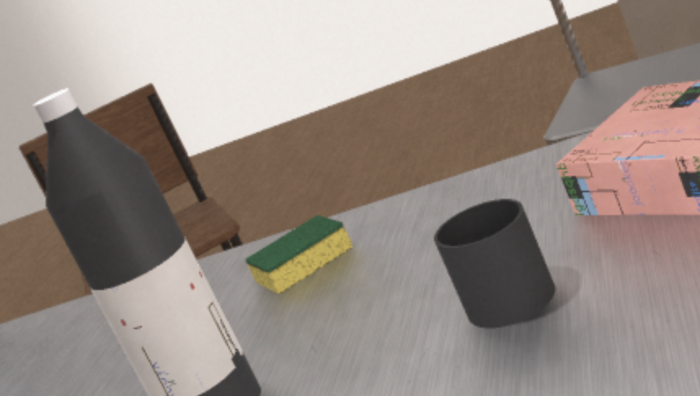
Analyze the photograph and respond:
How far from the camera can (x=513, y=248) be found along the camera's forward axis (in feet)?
2.593

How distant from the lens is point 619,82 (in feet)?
7.902

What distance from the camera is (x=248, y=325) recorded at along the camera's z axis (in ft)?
3.388

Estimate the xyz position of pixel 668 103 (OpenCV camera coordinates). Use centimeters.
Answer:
(30.9, -9.2, 94.6)

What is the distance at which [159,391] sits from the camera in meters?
0.841

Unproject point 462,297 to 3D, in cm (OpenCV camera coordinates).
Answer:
(9.4, 8.2, 82.4)

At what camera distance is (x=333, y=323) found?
0.951 m

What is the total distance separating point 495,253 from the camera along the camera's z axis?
78.7 cm

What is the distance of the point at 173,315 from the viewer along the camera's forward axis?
81.7 cm

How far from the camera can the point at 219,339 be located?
2.773 feet

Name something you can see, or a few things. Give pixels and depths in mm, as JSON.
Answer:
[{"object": "bottle", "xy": [144, 276], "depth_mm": 803}, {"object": "sponge", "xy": [299, 253], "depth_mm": 1078}, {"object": "mug", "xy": [495, 264], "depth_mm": 790}]
